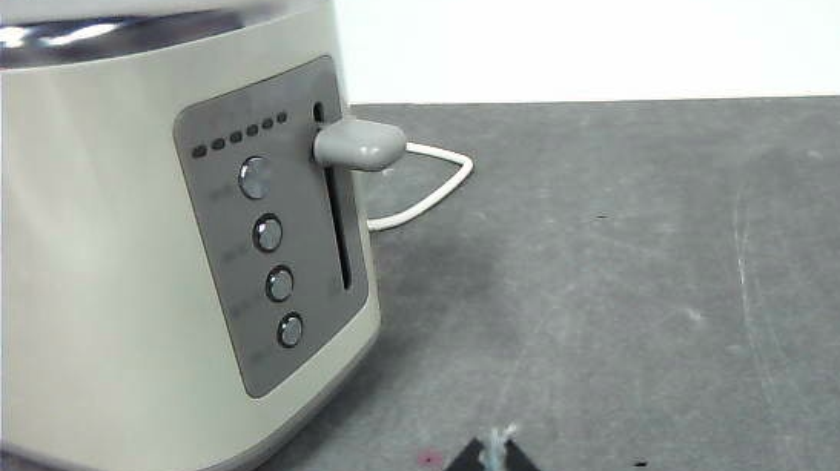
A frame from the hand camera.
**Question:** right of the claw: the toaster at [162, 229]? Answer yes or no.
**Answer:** No.

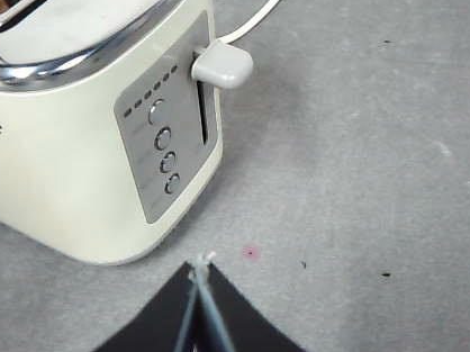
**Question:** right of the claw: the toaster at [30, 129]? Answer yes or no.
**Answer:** No.

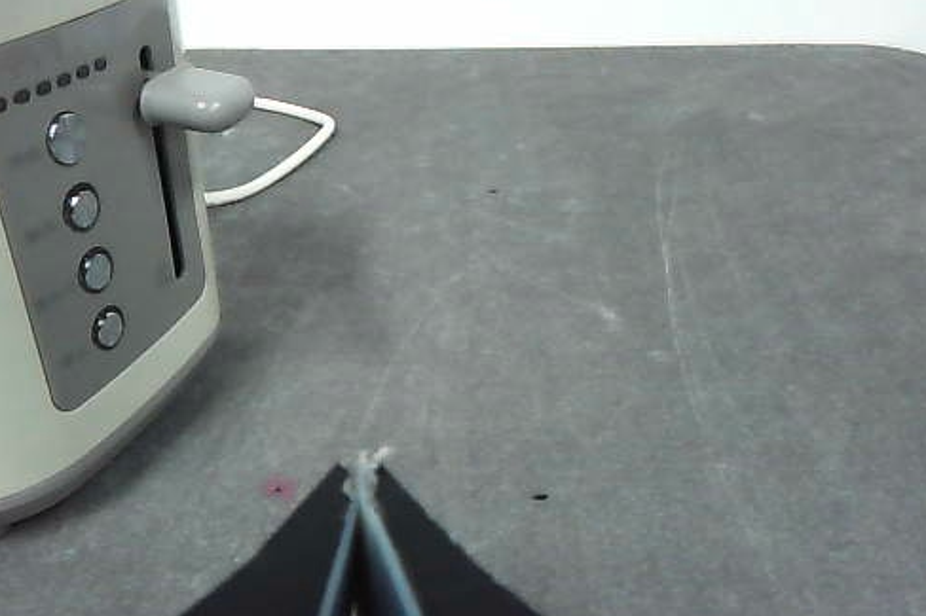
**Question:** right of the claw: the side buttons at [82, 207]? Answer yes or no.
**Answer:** No.

